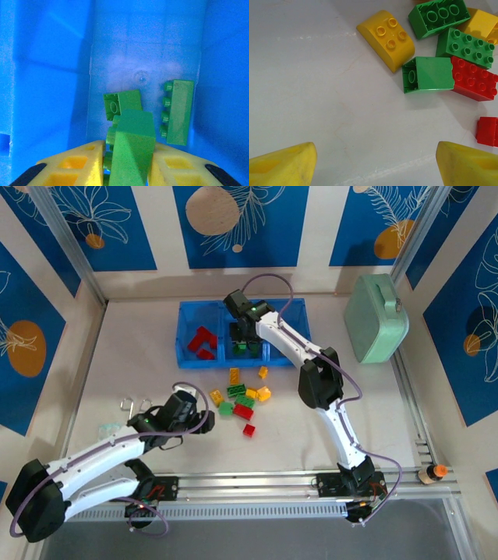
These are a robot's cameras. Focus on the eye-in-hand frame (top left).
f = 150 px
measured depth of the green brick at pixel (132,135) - 2.8 inches
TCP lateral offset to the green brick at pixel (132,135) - right 0.1 inches
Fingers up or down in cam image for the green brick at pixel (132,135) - up
